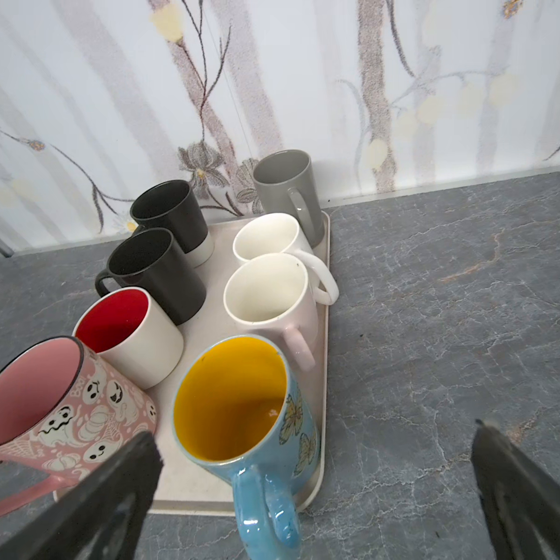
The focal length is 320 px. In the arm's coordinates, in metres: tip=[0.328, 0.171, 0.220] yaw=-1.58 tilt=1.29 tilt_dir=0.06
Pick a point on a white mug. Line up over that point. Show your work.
White mug: pixel (272, 234)
Where the gripper would land: (381, 552)
Offset right in the picture ≈ -0.078 m
Offset up in the picture ≈ 0.274 m
Picture right, in the arm's axes = (cos(yaw), sin(yaw)) = (cos(-1.58), sin(-1.58)) = (-0.009, -1.000)
Picture up, in the arm's axes = (-sin(yaw), cos(yaw)) = (1.000, -0.009)
Move = offset right × picture right + offset up × picture up = -0.078 × (-0.009, -1.000) + 0.274 × (1.000, -0.009) = (0.275, 0.076) m
Goal = tip + move = (0.328, 0.171) + (0.275, 0.076) = (0.603, 0.247) m
Length of the move = √(0.275² + 0.076²) = 0.285 m
Lined up to begin with (within 0.02 m)? 0.285 ≥ 0.02, so no
